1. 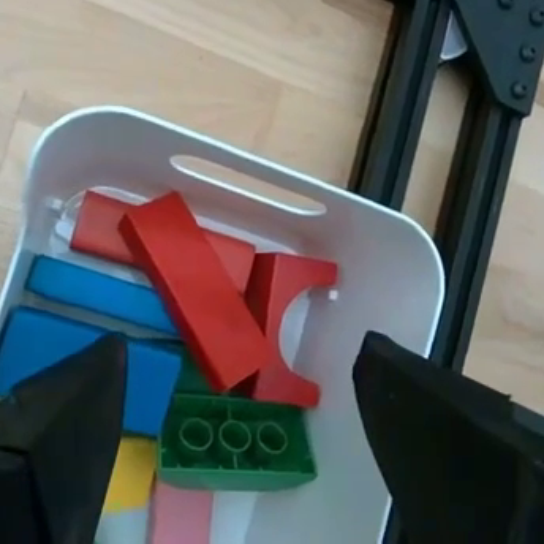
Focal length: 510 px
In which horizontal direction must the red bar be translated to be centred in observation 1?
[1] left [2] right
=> 2
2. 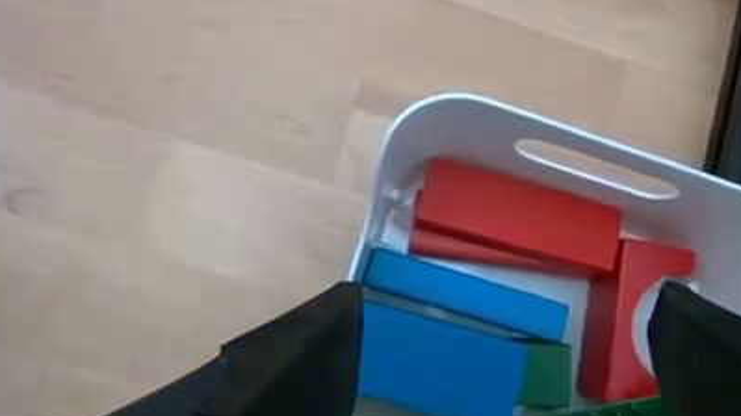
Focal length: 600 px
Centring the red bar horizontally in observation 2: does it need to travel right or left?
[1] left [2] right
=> 1
